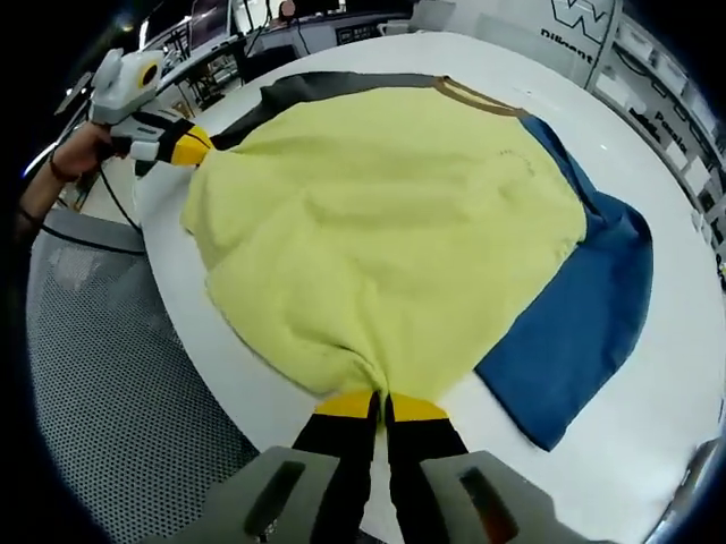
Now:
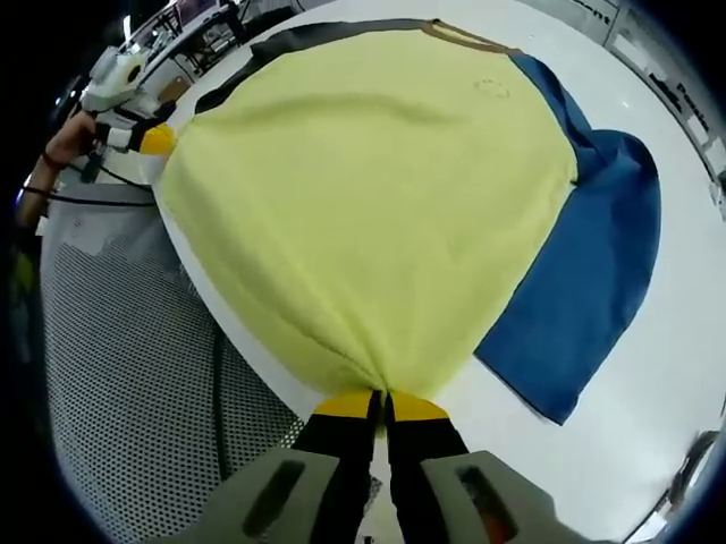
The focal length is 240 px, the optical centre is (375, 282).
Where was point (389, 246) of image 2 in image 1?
[409, 357]
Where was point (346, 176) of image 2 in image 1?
[363, 275]
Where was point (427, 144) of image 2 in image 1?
[445, 240]
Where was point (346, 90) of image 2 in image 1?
[359, 164]
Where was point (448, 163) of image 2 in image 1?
[467, 263]
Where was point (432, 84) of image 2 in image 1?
[448, 163]
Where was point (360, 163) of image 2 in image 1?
[377, 261]
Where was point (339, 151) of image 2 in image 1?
[354, 243]
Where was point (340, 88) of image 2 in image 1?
[353, 161]
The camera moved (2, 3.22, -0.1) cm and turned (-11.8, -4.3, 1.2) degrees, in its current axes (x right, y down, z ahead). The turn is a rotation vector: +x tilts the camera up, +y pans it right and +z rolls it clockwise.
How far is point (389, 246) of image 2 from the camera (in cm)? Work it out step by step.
In image 1: (409, 357)
Lens distortion: small
Without the rotation = (409, 357) rotated by (11.8, 4.3, -1.2) degrees = (427, 305)
Shift in y = 305 − 246 = 59 px
Pixels from centre = 305 − 282 = 23 px
Depth = (focal length × move down − pixels from centre × move ahead) ÷ shift = (240 × 3.22 − 23 × (-0.1)) ÷ 59 = (772.8 − (-2.3)) ÷ 59 = 775.1 ÷ 59 = 13.1 cm
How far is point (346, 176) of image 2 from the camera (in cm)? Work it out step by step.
In image 1: (363, 275)
Lens distortion: too large to triangulate
Depth by eye ≈ 13.2 cm
